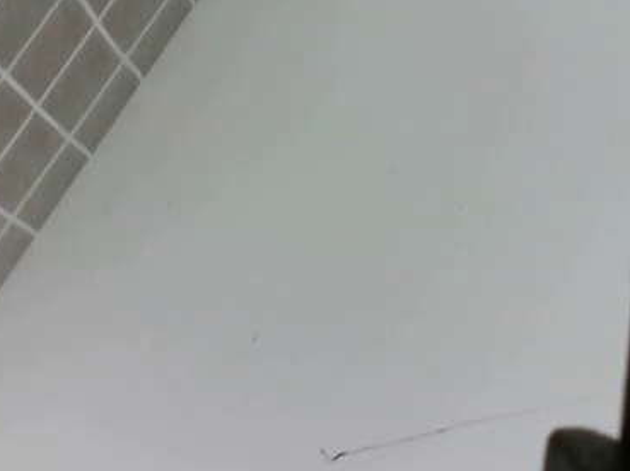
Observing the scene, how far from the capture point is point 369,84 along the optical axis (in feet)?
1.664

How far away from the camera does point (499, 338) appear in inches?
18.76

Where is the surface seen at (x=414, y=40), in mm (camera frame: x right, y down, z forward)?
(49, -97, 509)

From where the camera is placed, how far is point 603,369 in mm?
467

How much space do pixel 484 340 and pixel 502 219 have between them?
5.7 centimetres

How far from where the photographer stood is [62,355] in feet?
1.640

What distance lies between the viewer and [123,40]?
0.535 meters

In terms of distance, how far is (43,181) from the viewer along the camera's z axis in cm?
53.4

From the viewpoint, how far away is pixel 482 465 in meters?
0.467

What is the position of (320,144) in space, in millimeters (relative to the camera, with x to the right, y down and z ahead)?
(3, -45, 505)

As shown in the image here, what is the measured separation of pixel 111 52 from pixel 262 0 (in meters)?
0.085

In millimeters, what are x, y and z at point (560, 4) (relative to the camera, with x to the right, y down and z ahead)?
(118, -112, 504)

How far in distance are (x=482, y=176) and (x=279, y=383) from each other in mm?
137

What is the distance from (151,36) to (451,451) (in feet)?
0.859

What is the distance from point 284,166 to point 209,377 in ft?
0.358

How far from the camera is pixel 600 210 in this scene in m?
0.481

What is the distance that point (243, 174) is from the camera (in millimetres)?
507

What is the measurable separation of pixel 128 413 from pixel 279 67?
0.612 ft
